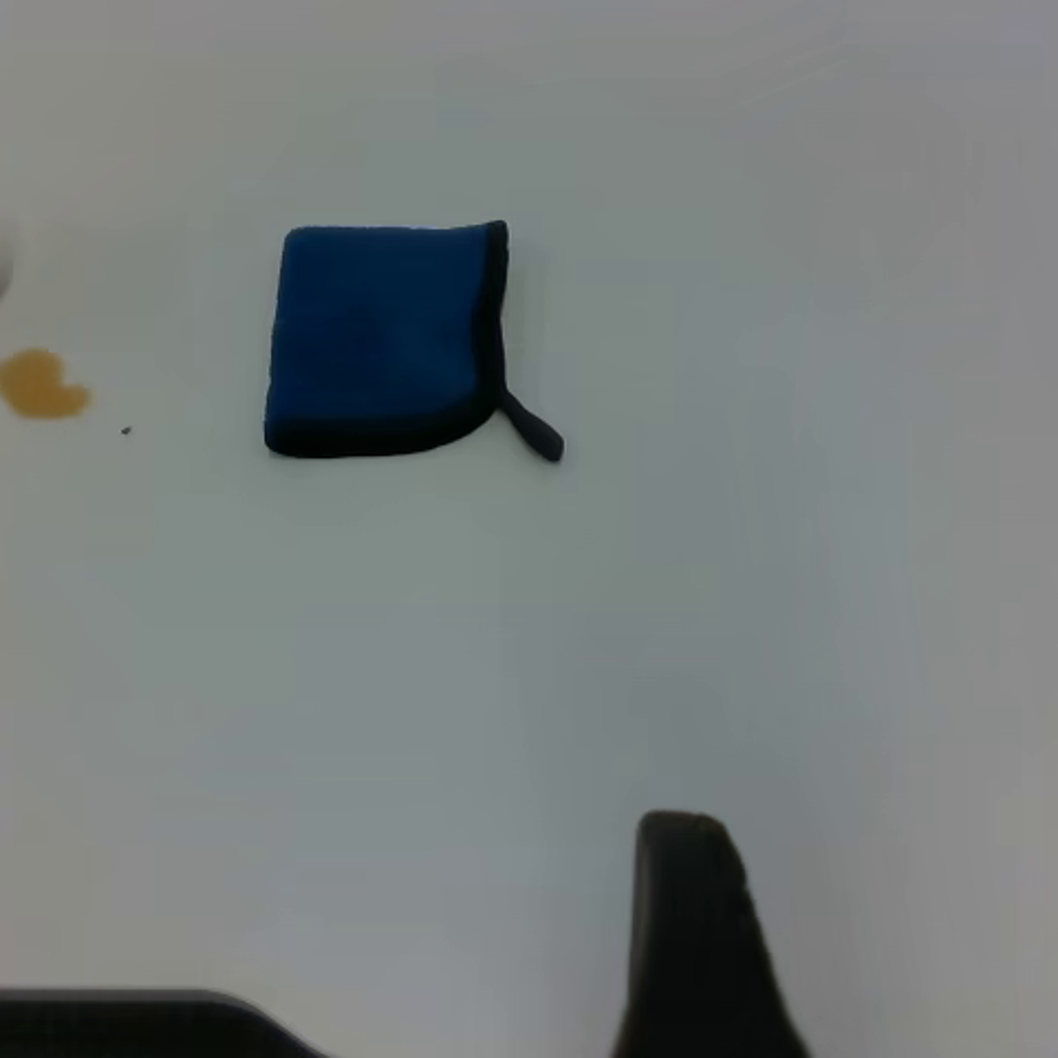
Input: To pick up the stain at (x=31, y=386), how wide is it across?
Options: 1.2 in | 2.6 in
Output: 1.2 in
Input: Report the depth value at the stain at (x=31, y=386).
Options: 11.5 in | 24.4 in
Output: 24.4 in
